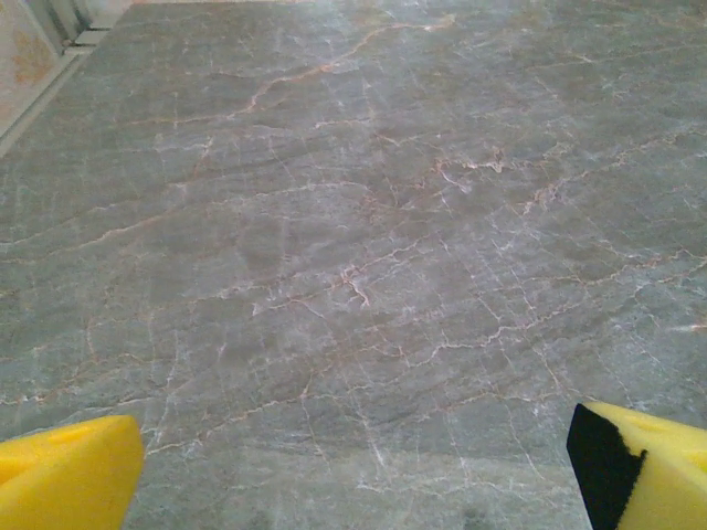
### Find the depth of pixel x=41, y=189.
Options: 15.0 inches | 9.7 inches
9.7 inches

### Given 20 inches, is pixel x=304, y=46 nearer the camera than that?
Options: Yes | No
Yes

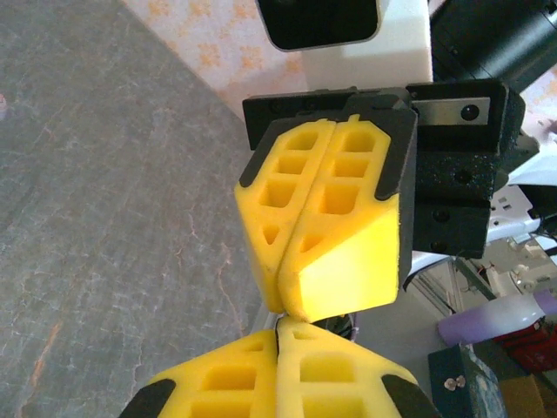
### Find the depth of pixel x=108, y=205.
Options: 16.4 inches | 3.9 inches | 8.0 inches | 33.4 inches
16.4 inches

### Given 20 inches, is pixel x=45, y=300 nearer the camera than that?
Options: Yes | No
Yes

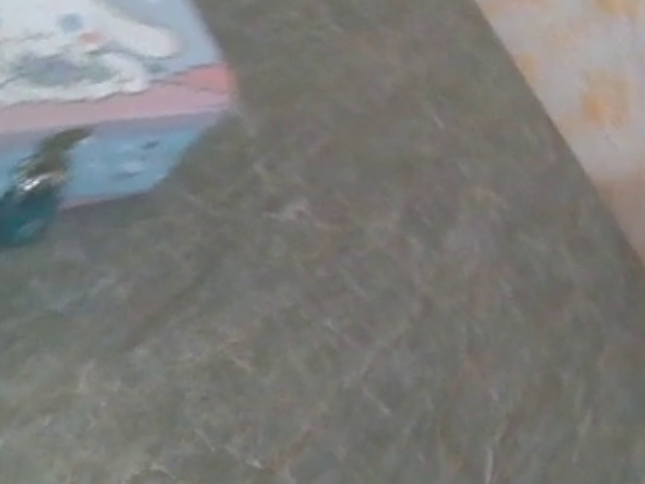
### Find the depth of pixel x=357, y=276.
Options: 5.6 inches | 33.3 inches | 10.2 inches | 18.4 inches
18.4 inches

### Given 31 inches, is pixel x=497, y=301 nearer the camera than that?
Options: Yes | No
Yes

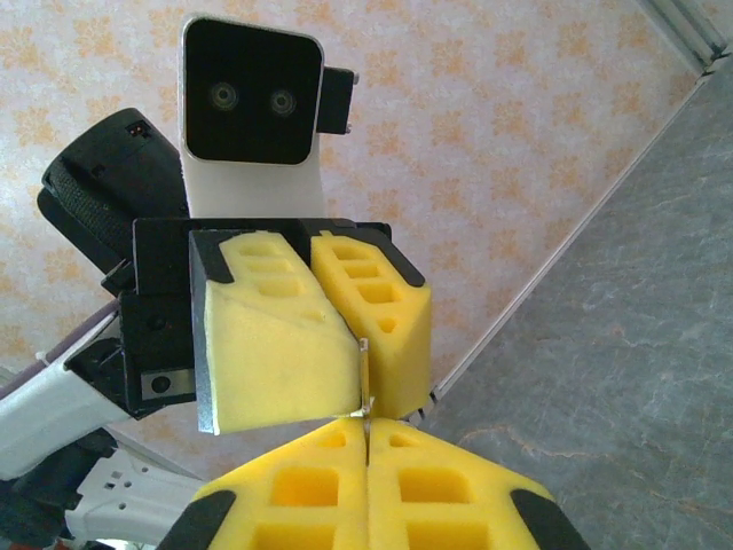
### Find the depth of pixel x=710, y=281.
Options: 30.9 inches | 15.6 inches | 121.6 inches | 61.3 inches
15.6 inches

### Given 6.5 inches, is pixel x=118, y=245 nearer the camera than that?
Options: Yes | No
No

